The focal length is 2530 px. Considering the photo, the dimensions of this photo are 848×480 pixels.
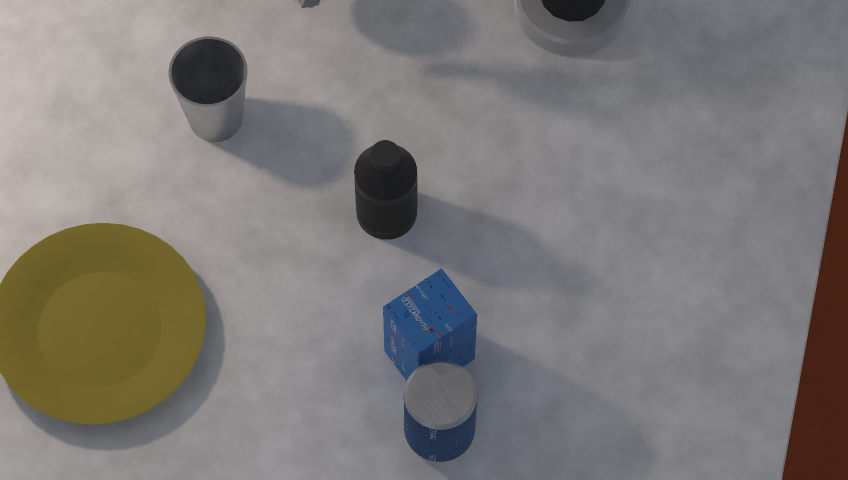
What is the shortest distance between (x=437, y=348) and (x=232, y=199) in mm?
325

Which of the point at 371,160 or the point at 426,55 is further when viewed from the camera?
the point at 426,55

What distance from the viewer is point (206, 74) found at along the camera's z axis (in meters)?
2.748

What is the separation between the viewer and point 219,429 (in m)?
2.634

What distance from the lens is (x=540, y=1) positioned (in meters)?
2.798

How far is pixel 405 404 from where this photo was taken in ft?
8.311

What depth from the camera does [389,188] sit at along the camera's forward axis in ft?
8.594

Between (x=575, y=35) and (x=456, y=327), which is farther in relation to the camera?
(x=575, y=35)

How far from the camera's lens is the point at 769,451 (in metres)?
2.626

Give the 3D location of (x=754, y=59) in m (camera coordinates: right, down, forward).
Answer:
(0.368, -0.201, 2.809)

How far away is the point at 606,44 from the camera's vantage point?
2.808m

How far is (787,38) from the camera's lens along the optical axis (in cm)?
282.0

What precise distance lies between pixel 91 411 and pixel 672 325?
618mm

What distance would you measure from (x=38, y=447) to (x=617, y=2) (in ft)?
2.619

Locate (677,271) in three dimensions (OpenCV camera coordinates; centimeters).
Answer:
(27.2, 3.4, 270.7)

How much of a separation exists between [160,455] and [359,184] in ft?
1.146
